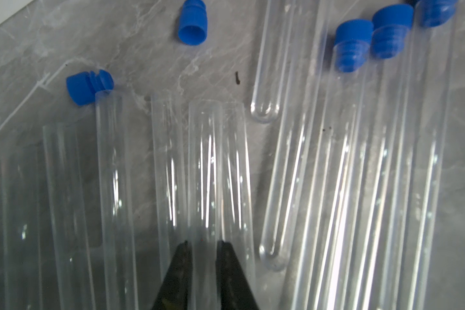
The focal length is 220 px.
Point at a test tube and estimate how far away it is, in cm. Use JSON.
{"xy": [307, 42], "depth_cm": 11.7}
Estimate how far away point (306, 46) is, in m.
0.117
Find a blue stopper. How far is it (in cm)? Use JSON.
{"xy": [87, 82], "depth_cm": 11.3}
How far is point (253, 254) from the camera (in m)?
0.108
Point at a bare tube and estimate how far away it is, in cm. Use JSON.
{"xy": [78, 308], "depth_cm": 11.3}
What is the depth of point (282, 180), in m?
0.111
